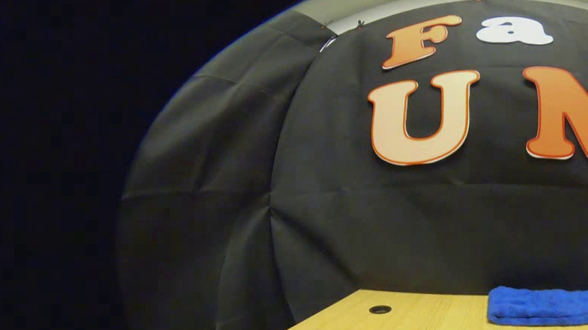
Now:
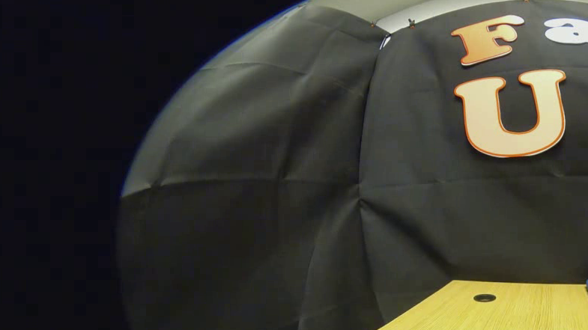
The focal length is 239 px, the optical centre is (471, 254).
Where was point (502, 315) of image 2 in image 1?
[389, 329]
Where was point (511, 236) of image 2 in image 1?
[407, 246]
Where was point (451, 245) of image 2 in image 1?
[353, 255]
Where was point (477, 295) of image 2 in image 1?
[373, 307]
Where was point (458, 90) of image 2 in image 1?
[371, 94]
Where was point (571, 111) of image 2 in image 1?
[479, 114]
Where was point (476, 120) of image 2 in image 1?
[381, 126]
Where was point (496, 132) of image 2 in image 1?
[399, 138]
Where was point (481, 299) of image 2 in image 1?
[376, 311]
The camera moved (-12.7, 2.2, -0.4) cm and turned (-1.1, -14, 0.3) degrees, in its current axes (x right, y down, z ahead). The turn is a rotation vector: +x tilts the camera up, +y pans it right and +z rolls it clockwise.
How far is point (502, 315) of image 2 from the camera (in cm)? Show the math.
In image 1: (389, 329)
Lens distortion: too large to triangulate
Estimated depth ~ 49.7 cm
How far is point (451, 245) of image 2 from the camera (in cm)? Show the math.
In image 1: (353, 255)
Lens distortion: too large to triangulate
Estimated depth ~ 71.4 cm
